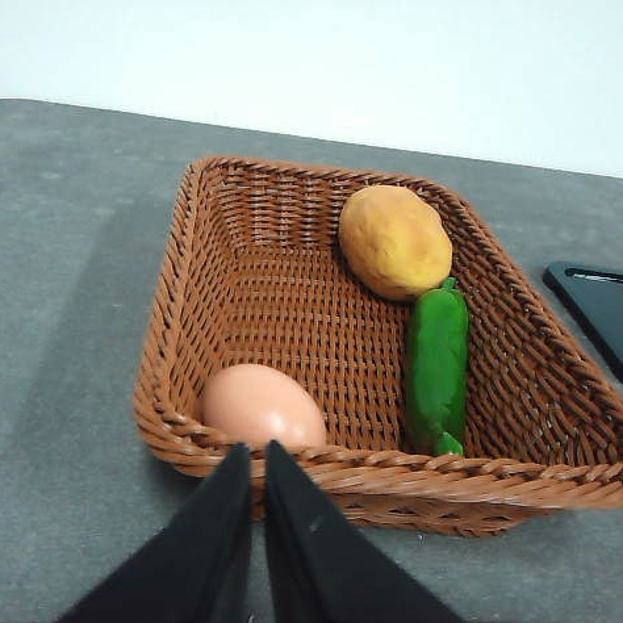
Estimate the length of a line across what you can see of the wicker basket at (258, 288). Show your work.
Physical size ≈ 19.6 cm
Edges: (153, 304), (618, 394)
Apparent size = √((618 - 153)² + (394 - 304)²) = 474 px
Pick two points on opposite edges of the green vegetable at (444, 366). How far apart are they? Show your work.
Physical size ≈ 2.8 cm
Edges: (408, 365), (466, 367)
Apparent size = √((466 - 408)² + (367 - 365)²) = 58 px
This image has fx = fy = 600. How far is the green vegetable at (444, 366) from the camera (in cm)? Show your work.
Depth = focal length · physical size / apparent size = 600 · 2.8 / 58 = 29.0 cm
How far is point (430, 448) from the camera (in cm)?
24.9
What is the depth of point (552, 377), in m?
0.268
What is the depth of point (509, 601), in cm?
23.3
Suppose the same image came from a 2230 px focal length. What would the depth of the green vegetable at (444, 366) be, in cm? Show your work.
Depth = focal length · physical size / apparent size = 2230 · 2.8 / 58 = 107.7 cm
